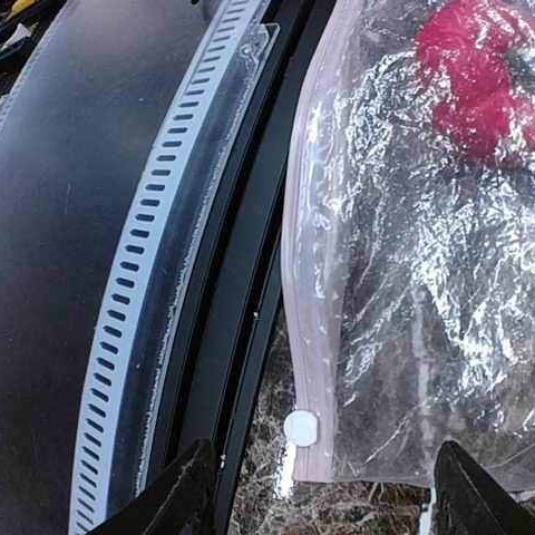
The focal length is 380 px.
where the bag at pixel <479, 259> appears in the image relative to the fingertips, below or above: above
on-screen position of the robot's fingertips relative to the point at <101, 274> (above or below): below
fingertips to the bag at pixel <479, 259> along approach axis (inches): 4
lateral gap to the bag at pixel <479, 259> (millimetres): 73 to the right
